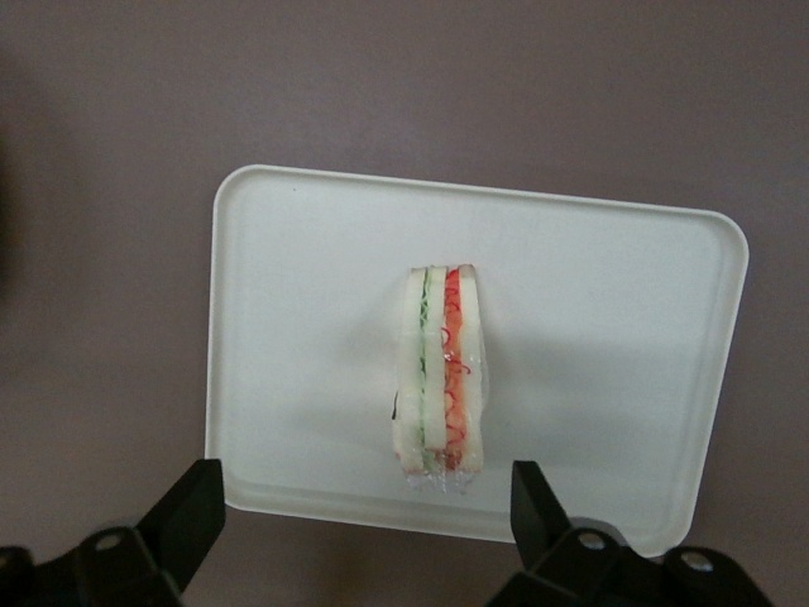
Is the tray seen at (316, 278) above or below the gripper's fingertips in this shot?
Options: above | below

above

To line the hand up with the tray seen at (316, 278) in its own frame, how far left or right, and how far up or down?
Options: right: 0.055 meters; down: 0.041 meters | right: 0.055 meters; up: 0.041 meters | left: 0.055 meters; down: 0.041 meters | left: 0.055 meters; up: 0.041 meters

left: 0.055 meters; up: 0.041 meters

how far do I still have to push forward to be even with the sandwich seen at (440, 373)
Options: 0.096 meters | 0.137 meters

0.137 meters

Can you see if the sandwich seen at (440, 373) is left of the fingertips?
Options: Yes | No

No

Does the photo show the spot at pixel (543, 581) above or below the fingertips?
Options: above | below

below

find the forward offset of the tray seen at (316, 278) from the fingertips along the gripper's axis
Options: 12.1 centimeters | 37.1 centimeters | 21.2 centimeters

21.2 centimeters

